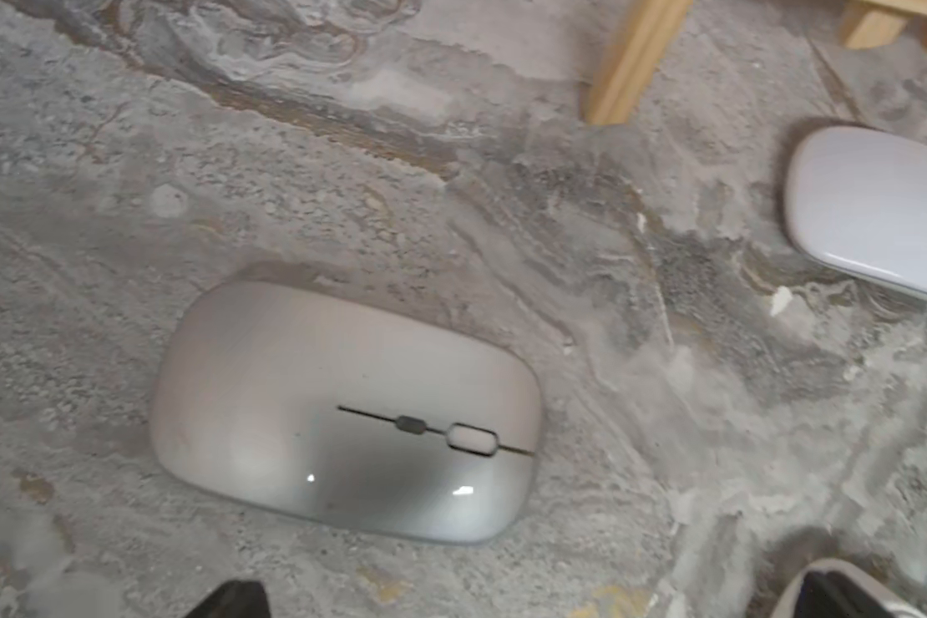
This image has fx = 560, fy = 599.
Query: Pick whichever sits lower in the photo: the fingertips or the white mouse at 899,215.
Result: the fingertips
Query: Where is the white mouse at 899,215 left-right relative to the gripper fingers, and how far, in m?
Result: 0.131 meters to the right
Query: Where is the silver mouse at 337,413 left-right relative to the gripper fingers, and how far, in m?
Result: 0.052 meters to the left
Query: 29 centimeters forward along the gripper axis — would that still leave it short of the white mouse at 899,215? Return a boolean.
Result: false
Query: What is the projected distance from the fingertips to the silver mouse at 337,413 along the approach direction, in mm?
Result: 56 millimeters
